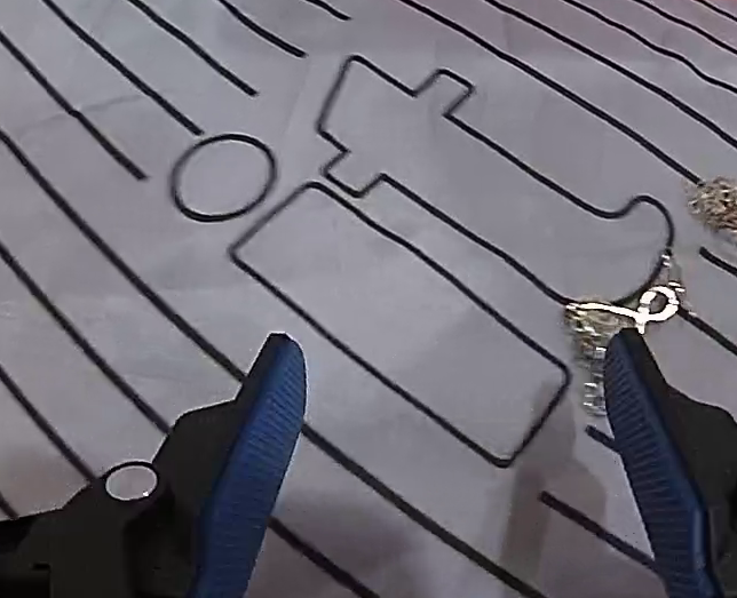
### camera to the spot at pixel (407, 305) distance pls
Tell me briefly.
Its depth is about 153 mm.

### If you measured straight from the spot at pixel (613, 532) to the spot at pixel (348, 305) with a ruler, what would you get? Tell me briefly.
Around 74 mm.

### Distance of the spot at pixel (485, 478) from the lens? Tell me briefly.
Estimated at 139 mm.

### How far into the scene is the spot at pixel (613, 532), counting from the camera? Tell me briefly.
Around 134 mm.

